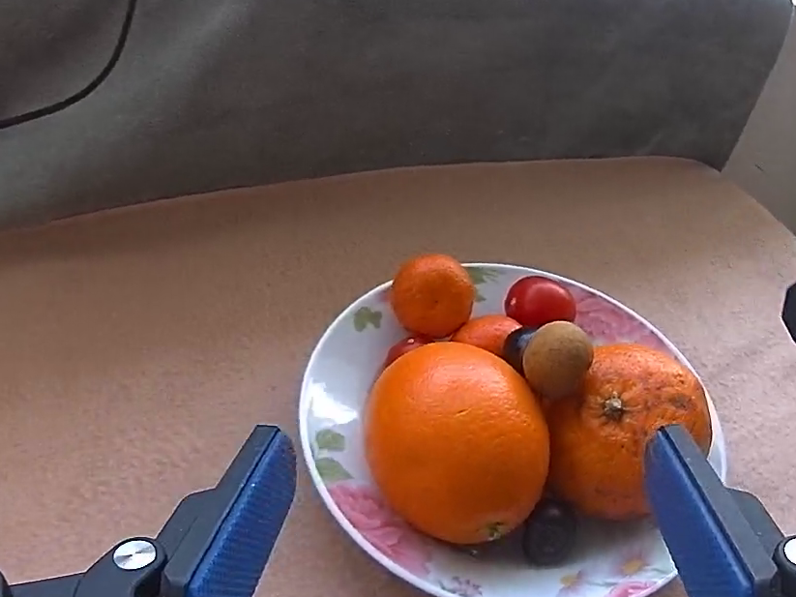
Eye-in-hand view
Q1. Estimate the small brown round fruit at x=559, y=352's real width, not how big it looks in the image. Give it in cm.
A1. Approx. 2.5 cm.

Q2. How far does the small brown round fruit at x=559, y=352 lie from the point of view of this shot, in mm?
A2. Approx. 210 mm.

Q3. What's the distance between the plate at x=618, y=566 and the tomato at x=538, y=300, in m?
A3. Approx. 0.125 m.

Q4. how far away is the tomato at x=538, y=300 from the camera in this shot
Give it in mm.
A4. Approx. 274 mm.

